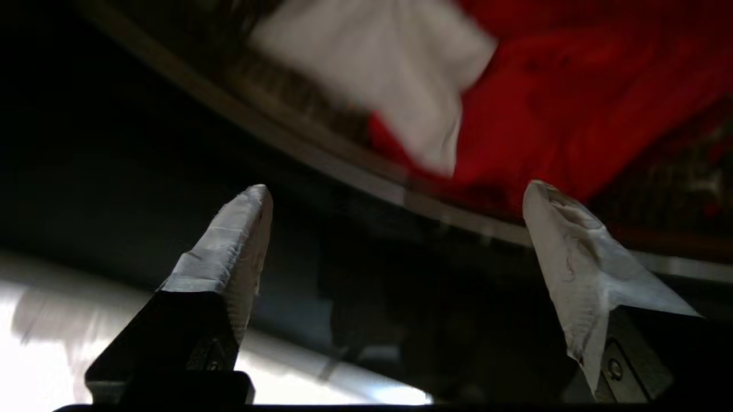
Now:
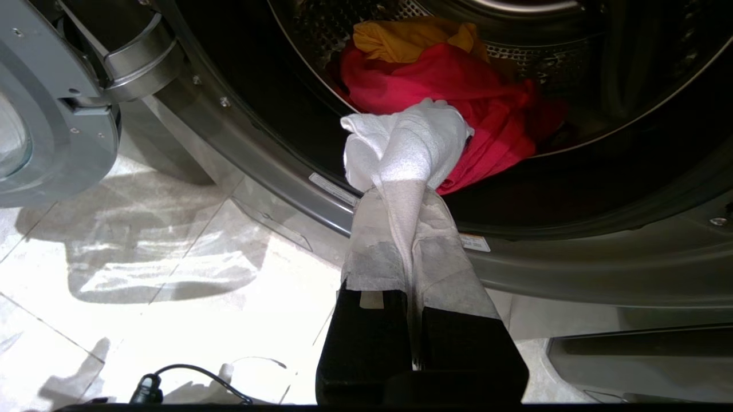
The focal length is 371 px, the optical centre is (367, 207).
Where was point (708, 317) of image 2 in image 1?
out of view
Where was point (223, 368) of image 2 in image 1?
out of view
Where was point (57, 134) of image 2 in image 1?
out of view
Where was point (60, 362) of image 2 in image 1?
out of view
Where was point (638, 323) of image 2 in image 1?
out of view
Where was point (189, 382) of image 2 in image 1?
out of view
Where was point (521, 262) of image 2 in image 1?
out of view
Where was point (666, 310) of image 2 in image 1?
out of view
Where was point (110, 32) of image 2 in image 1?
out of view
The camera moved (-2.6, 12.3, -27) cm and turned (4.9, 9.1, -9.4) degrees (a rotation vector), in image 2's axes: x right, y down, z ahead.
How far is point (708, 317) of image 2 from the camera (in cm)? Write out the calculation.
In image 1: out of view, so can't triangulate
Depth by eye ≈ 28.5 cm
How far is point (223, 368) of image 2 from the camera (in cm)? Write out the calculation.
In image 1: out of view, so can't triangulate
Depth by eye ≈ 72.8 cm
